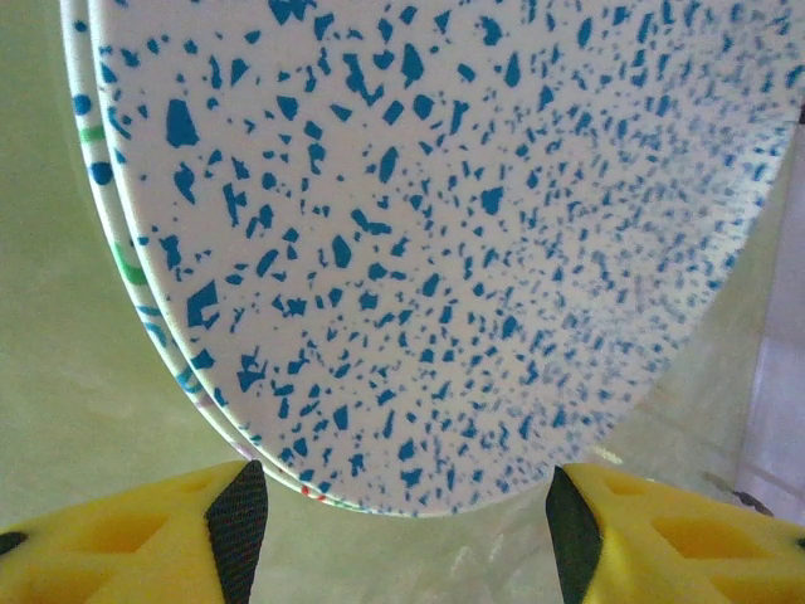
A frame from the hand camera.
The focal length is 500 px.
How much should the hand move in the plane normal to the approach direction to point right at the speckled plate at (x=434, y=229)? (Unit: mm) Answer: It's 5 millimeters to the right and 31 millimeters up.
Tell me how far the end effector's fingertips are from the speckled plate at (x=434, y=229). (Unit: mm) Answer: About 50 millimeters straight-line.
